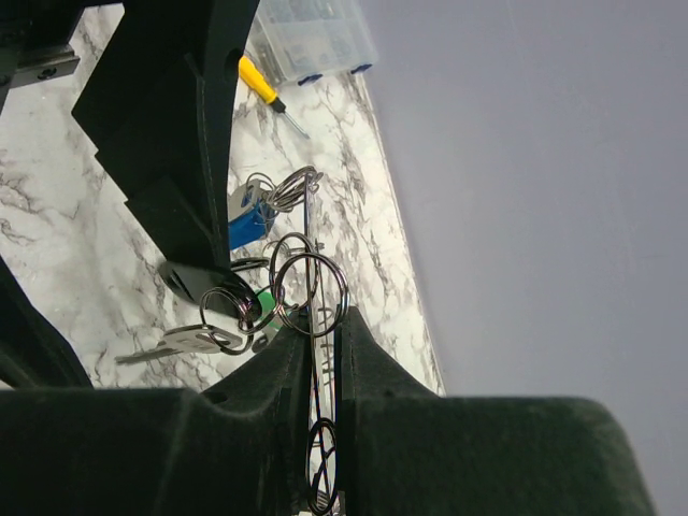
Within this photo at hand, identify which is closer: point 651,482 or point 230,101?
point 230,101

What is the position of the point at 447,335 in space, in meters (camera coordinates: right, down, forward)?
(0.166, 0.124, 0.696)

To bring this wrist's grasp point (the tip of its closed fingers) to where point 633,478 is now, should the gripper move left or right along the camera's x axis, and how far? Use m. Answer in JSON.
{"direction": "right", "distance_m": 0.026}

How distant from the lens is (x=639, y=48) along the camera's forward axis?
1.455 ft

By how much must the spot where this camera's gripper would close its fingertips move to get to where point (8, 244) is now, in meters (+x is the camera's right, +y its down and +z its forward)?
(-0.264, -0.033, 0.182)

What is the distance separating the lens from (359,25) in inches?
24.75

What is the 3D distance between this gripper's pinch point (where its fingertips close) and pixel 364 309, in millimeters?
457

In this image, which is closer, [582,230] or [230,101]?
[230,101]

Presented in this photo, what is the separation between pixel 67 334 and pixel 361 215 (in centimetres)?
40.2

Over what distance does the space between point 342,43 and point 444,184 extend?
0.252 metres

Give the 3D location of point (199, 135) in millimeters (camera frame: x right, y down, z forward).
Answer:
(-41, -34, 116)

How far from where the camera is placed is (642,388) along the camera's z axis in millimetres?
512

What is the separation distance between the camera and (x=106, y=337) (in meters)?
0.370

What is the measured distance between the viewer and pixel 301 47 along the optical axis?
540 millimetres

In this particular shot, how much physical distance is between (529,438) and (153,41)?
119mm

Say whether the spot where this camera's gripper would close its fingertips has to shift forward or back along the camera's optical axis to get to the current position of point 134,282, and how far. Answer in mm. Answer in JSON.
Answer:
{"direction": "forward", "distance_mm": 244}

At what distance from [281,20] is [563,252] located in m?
0.465

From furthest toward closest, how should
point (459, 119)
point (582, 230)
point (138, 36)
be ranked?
point (459, 119)
point (582, 230)
point (138, 36)

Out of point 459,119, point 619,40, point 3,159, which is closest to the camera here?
point 3,159

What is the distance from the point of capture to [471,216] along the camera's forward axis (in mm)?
622

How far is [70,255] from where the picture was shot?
36.0cm

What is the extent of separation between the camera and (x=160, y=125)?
0.395 ft

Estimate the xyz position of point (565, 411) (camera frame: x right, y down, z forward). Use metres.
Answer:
(0.016, 0.011, 0.031)

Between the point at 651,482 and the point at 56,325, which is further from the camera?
the point at 651,482

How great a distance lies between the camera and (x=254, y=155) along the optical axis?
0.510m

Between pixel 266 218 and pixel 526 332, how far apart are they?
0.516 metres

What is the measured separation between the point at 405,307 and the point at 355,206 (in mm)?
180
